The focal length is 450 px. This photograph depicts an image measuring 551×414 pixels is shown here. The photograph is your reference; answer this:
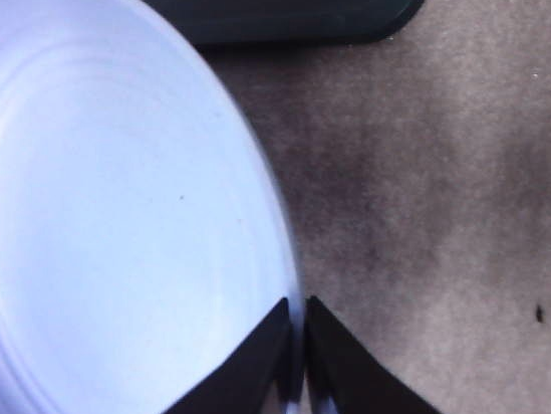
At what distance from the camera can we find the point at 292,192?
0.626 ft

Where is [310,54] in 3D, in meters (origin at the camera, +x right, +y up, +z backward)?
(0.015, 0.063, -0.187)

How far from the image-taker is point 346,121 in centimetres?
17.8

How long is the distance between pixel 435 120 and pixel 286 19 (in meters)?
0.074

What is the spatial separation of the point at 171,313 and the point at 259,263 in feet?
0.135

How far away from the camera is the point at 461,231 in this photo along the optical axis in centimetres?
15.6

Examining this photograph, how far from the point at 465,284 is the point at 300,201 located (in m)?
0.071

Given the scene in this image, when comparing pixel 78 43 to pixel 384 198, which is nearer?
pixel 78 43

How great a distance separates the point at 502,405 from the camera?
150 millimetres

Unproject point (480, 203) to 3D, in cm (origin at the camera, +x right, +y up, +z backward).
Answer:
(7.0, 0.1, -15.3)

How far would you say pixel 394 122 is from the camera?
168mm

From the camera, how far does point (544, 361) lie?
14.3 centimetres

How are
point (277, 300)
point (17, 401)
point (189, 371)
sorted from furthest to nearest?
point (17, 401), point (189, 371), point (277, 300)

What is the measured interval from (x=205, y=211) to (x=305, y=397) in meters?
0.087

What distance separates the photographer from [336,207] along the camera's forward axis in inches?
7.10

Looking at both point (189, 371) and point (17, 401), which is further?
point (17, 401)

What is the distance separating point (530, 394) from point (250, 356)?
0.358 feet

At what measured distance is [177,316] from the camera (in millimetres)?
154

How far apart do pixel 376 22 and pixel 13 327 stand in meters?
0.191

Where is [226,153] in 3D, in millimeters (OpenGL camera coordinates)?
(-14, 16, -133)

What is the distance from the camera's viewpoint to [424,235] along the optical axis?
0.163 meters

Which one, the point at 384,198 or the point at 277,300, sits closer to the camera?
the point at 277,300

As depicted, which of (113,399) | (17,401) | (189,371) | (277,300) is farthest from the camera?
(17,401)
